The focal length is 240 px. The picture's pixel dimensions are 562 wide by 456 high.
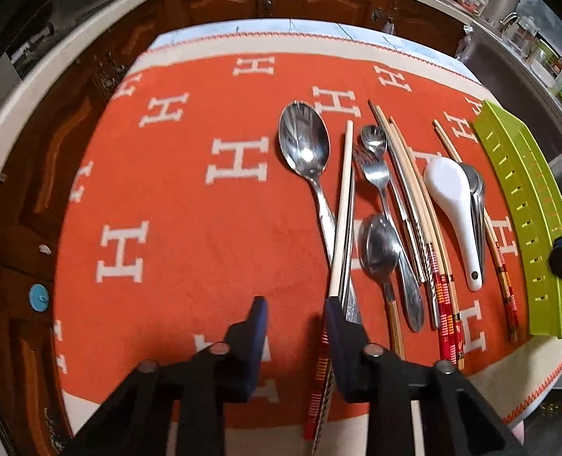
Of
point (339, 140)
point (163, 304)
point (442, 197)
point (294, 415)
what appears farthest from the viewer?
point (339, 140)

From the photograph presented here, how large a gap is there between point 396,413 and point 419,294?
0.12m

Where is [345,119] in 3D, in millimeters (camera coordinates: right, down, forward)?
(60, -104, 207)

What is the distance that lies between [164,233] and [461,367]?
0.24 metres

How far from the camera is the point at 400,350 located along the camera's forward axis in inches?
5.07

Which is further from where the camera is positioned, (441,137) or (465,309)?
(441,137)

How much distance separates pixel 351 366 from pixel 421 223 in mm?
138

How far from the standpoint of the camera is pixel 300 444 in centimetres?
10.8

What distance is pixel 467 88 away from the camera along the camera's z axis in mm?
282

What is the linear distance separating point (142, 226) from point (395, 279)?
18.7 centimetres

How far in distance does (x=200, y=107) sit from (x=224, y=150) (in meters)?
0.07

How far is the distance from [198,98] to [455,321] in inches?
12.03

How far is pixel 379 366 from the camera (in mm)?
65

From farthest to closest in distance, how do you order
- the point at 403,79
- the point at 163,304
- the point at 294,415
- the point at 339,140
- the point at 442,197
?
1. the point at 403,79
2. the point at 339,140
3. the point at 442,197
4. the point at 163,304
5. the point at 294,415

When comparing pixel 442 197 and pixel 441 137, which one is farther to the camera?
pixel 441 137

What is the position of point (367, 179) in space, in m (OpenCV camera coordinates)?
(0.061, -0.035, 0.163)

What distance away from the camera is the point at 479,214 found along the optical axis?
152 mm

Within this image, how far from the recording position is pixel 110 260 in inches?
5.84

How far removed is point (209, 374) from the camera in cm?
6.3

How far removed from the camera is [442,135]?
0.21 meters

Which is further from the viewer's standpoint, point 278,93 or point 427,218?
point 278,93

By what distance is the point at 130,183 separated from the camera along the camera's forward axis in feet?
0.57

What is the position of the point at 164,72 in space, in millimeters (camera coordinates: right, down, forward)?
(-152, -203, 237)
